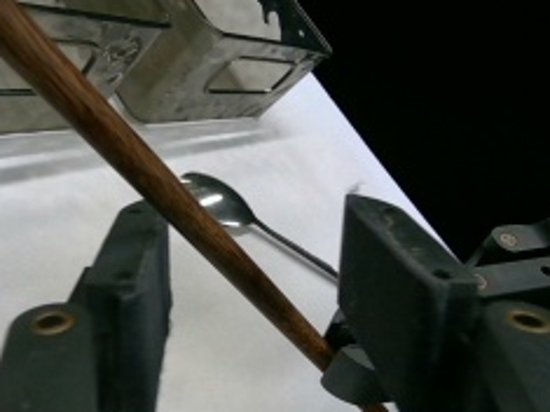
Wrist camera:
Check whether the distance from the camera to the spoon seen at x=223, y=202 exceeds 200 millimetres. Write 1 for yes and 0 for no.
1
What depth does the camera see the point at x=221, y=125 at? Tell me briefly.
About 364 millimetres.
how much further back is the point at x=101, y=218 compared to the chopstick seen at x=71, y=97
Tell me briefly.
Estimated 174 millimetres.
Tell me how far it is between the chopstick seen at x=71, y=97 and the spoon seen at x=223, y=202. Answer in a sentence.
I get 242 millimetres.
